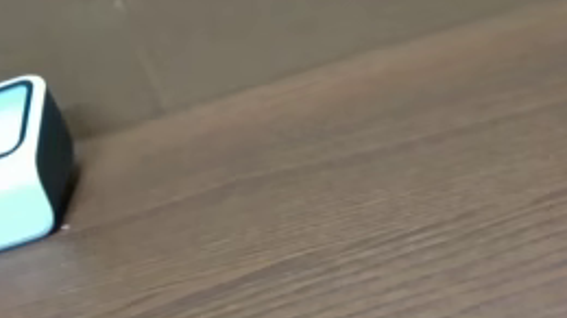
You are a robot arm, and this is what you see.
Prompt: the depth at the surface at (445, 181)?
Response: About 0.432 m

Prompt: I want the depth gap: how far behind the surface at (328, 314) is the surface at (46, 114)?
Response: About 0.185 m

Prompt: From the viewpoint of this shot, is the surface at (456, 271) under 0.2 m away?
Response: No

